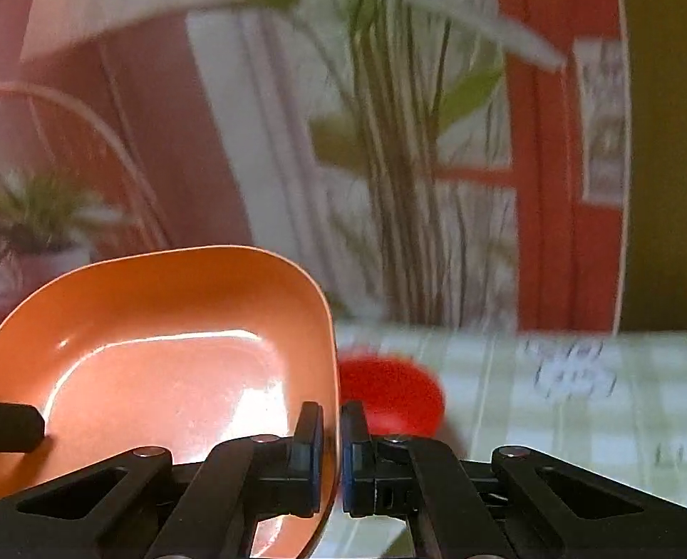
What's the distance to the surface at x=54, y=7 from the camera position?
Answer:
From the lens, the surface at x=54, y=7 is about 46.0 cm away.
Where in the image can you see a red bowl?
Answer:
x=390, y=393
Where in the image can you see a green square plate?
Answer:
I don't see a green square plate.
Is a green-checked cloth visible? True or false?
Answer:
true
